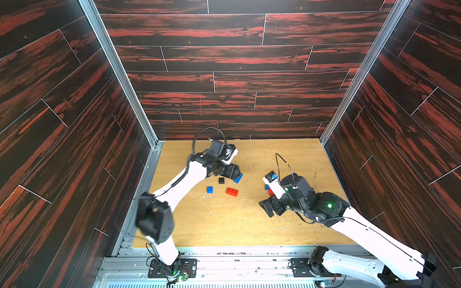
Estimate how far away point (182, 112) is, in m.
1.068
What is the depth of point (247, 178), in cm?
104.5
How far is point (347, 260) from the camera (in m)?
0.573
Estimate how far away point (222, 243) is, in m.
0.829
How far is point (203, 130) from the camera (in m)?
0.759
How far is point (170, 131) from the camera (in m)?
1.192
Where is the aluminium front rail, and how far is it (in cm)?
(219, 267), 76.6 cm
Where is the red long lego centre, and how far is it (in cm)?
(230, 191), 96.7 cm
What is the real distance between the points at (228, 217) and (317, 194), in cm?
50.4
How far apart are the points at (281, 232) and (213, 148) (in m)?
0.537
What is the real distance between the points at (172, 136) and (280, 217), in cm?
87.2
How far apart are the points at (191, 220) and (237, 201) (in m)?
0.261
